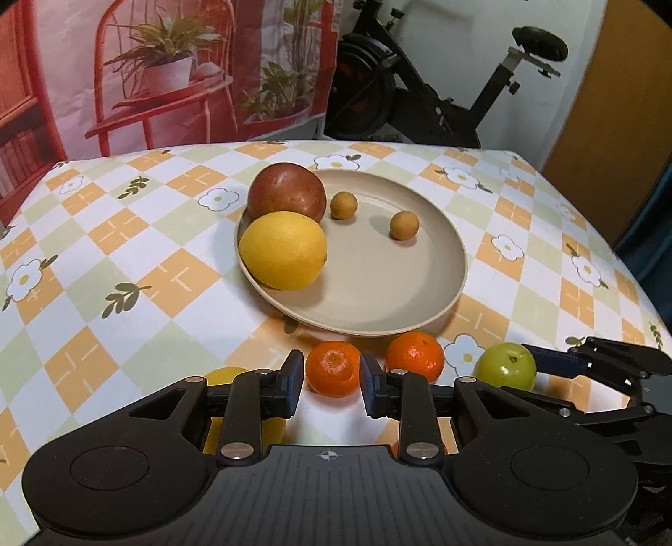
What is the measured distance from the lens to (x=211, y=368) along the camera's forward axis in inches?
7.64

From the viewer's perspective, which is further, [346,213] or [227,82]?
[227,82]

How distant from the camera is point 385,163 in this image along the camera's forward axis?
1.302 ft

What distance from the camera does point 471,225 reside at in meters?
0.328

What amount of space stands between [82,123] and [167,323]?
63.3 centimetres

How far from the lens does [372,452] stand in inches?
2.37

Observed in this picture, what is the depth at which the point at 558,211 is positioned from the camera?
394mm

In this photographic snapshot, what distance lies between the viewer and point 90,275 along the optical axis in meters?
0.225

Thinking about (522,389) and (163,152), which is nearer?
(522,389)

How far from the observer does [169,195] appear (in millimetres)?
306

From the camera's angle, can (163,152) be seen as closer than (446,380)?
No

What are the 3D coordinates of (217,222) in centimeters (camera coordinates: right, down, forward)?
(-10.7, -5.9, 28.4)

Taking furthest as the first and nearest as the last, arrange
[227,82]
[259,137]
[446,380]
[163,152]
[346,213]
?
[259,137]
[227,82]
[163,152]
[346,213]
[446,380]

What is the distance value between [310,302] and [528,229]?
0.307 m

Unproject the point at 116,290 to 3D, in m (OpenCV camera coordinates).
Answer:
(-0.179, 0.005, 0.220)

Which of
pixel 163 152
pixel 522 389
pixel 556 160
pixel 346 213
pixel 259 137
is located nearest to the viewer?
pixel 522 389

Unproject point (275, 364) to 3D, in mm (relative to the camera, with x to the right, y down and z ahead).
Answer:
(-36, 53, 203)

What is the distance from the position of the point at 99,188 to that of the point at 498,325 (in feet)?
1.544

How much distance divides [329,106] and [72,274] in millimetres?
1330

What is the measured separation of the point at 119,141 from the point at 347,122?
98.9 centimetres

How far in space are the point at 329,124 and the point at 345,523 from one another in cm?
150.2

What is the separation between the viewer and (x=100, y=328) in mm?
196

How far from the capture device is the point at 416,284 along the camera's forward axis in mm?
257
